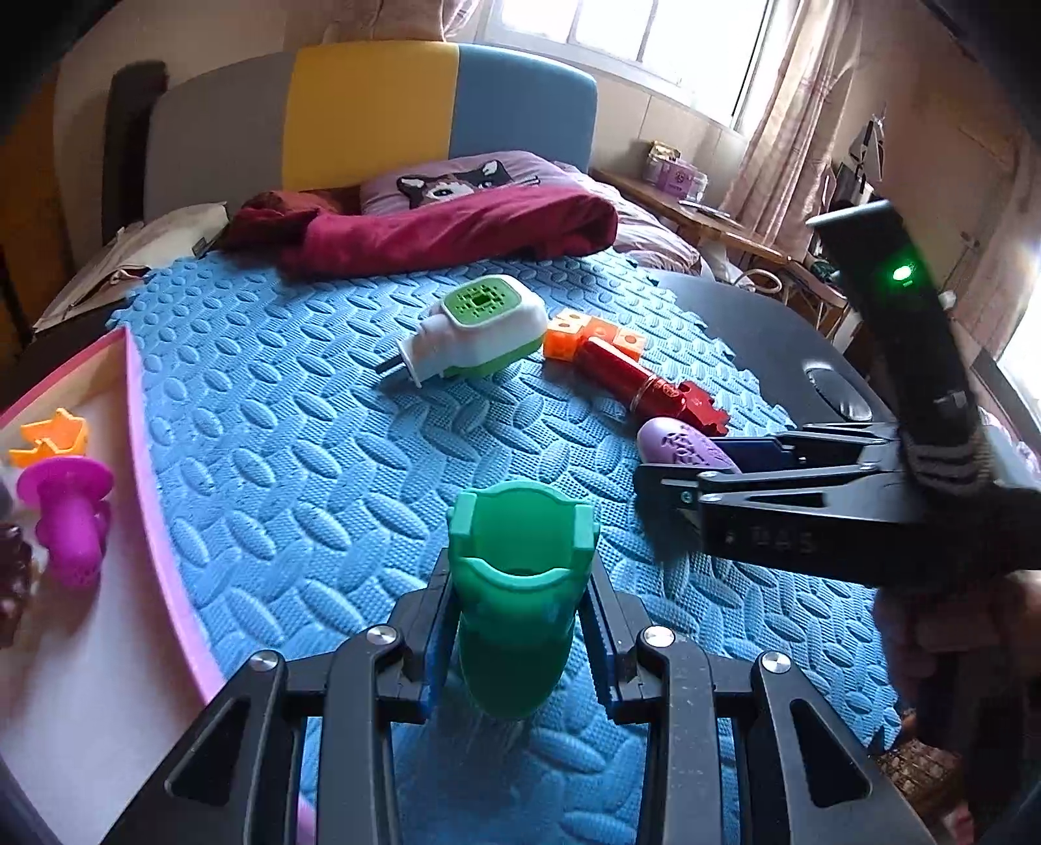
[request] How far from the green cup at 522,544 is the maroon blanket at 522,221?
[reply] 304 millimetres.
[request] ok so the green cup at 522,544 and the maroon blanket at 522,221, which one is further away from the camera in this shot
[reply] The maroon blanket.
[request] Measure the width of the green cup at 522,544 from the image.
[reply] 28 millimetres.
